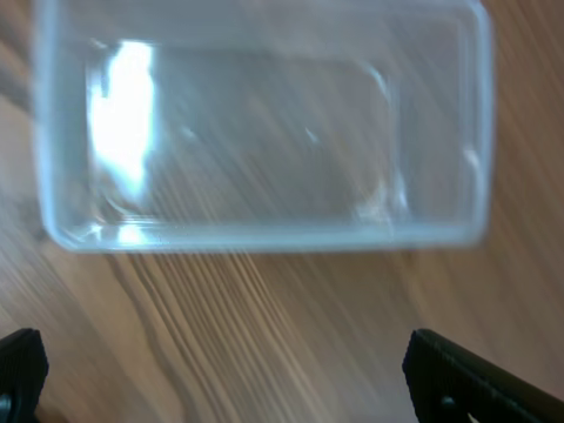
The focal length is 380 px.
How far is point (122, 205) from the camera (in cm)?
33.8
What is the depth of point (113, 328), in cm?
34.1
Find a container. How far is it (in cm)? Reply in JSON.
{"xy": [263, 125], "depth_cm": 35.8}
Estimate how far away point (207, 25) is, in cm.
34.7
